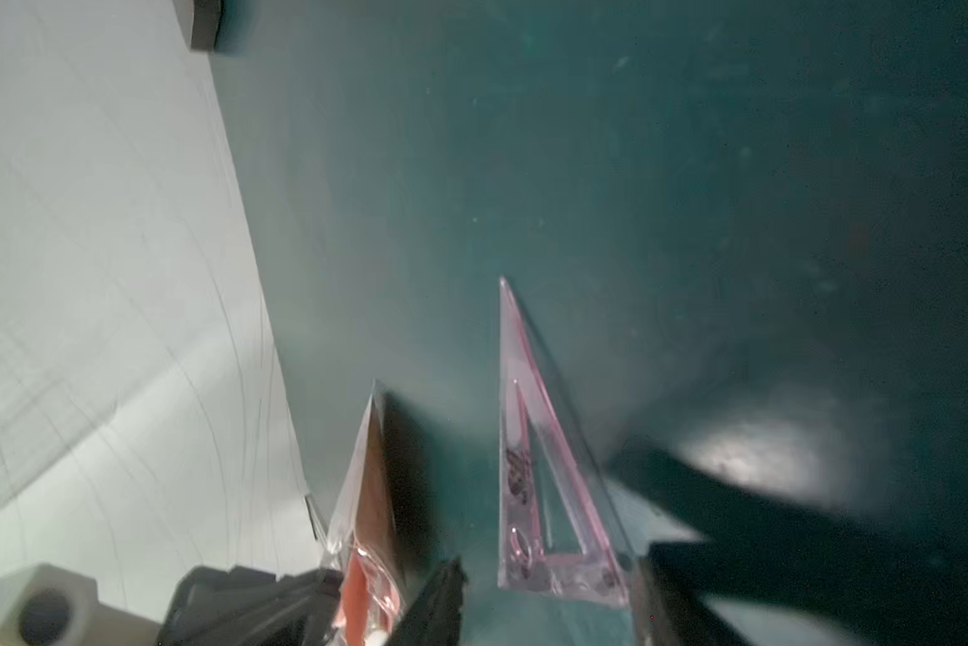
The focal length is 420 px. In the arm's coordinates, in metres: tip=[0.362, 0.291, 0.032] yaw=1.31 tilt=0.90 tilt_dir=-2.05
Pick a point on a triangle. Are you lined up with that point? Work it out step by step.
Triangle: at (584, 575)
Going straight down, the gripper lands at: (591, 550)
Offset right in the image ≈ -0.002 m
Offset up in the image ≈ -0.009 m
Image right, in the arm's axes = (cos(yaw), sin(yaw)) = (cos(1.31), sin(1.31)) = (0.258, 0.966)
Image up, in the arm's axes = (-sin(yaw), cos(yaw)) = (-0.966, 0.258)
Move = offset right * image right + offset up * image up = -0.002 * (0.258, 0.966) + (-0.009) * (-0.966, 0.258) = (0.008, -0.004) m
Target = tip + move = (0.362, 0.291) + (0.008, -0.004) = (0.370, 0.287) m
Distance to move = sqrt(0.008^2 + (-0.004)^2) = 0.009 m
Lined up (within 0.02 m)? 0.009 < 0.02, so yes
